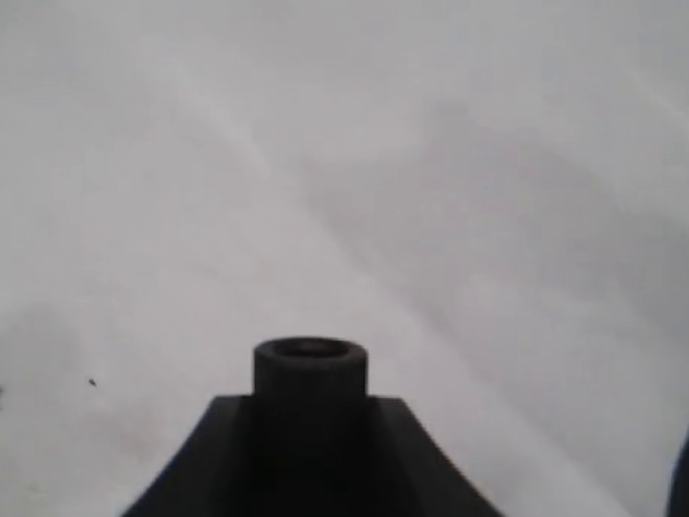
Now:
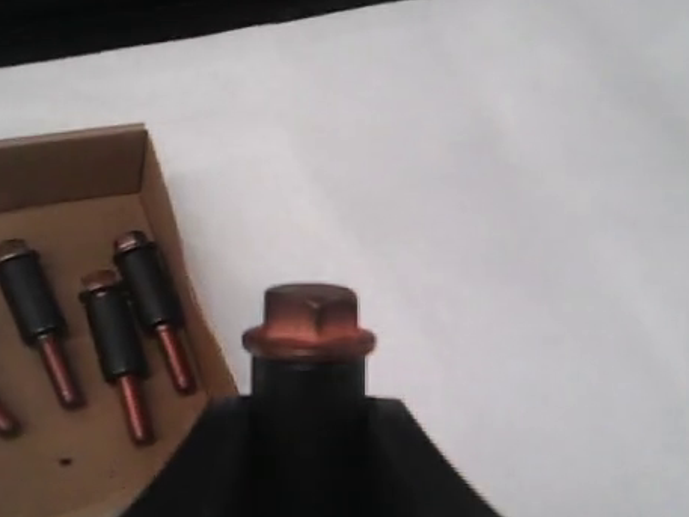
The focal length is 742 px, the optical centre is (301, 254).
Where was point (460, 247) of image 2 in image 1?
[1, 92]
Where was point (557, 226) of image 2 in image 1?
[98, 56]
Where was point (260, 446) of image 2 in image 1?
on the gripper
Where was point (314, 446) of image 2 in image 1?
moved
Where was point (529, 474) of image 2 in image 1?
[99, 267]
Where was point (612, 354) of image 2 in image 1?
[164, 152]
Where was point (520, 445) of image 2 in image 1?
[87, 246]
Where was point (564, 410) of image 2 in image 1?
[126, 208]
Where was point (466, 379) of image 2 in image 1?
[23, 203]
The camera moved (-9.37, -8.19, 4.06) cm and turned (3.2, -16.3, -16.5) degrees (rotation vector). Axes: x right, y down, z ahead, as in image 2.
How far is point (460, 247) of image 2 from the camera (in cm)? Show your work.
In image 1: (1, 92)
Lens distortion: small
Corrected for the turn = (1, 92) rotated by (-3.2, 16.3, 16.5) degrees = (273, 99)
Disparity in x = 273 - 460 = -187 px
Pixels from centre = 273 - 301 = -28 px
Depth = (focal length * move right - pixels from centre * move ahead) / disparity = (742 * (-9.37) - (-28) * 4.06) / (-187) = (-6952.54 - (-113.68)) / (-187) = -6838.86 / (-187) = 36.6 cm
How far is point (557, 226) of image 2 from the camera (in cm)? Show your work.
In image 1: (98, 56)
Lens distortion: small
Corrected for the turn = (98, 56) rotated by (-3.2, 16.3, 16.5) degrees = (368, 86)
Disparity in x = 368 - 557 = -189 px
Pixels from centre = 368 - 301 = 67 px
Depth = (focal length * move right - pixels from centre * move ahead) / disparity = (742 * (-9.37) - 67 * 4.06) / (-189) = (-6952.54 - 272.02) / (-189) = -7224.56 / (-189) = 38.2 cm
